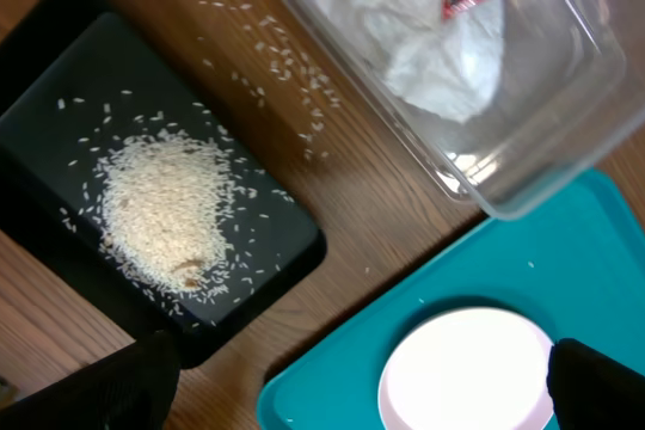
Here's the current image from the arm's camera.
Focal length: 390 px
How much further along its pointing direction must the tool tip go to reach the level of the black tray @ (73, 54) in millimeters? 259mm.
Which way, and how far, should the hand shift sideways to be centered on the black tray @ (73, 54) in millimeters? Left: 232mm.
